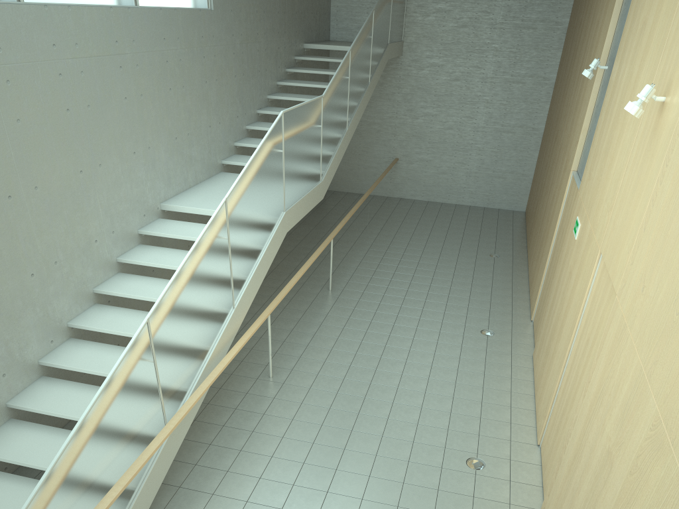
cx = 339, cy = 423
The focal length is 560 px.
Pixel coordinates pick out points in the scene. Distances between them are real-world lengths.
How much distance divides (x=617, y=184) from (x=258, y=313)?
4923 mm

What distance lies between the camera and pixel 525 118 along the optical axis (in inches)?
464

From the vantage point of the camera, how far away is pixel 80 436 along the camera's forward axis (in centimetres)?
350

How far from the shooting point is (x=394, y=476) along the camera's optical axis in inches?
209

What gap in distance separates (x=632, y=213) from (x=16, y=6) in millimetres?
4800

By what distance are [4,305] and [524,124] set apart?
1113 cm

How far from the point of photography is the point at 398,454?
5569mm

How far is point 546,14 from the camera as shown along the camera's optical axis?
10.7 meters

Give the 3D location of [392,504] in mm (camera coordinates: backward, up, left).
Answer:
(-5004, -726, -468)

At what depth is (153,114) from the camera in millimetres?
6248

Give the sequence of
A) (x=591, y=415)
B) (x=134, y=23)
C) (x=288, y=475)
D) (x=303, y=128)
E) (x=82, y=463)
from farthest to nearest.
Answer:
(x=303, y=128), (x=134, y=23), (x=288, y=475), (x=591, y=415), (x=82, y=463)

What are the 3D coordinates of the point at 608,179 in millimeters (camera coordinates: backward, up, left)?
(-4737, 2045, -2261)

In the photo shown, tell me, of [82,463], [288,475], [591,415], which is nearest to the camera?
[82,463]

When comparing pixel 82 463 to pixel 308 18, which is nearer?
pixel 82 463

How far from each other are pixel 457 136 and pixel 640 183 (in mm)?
9736

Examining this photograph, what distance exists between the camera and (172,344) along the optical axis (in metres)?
4.42

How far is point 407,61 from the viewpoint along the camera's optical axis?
1173 cm

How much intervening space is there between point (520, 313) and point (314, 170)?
11.8ft

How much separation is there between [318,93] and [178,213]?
6448 millimetres

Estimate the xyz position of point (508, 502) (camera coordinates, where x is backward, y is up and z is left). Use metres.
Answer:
(-5.09, -0.72, -1.53)

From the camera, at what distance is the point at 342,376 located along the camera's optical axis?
6.73 m

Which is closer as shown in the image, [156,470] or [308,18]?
[156,470]

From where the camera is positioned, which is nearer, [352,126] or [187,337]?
[187,337]
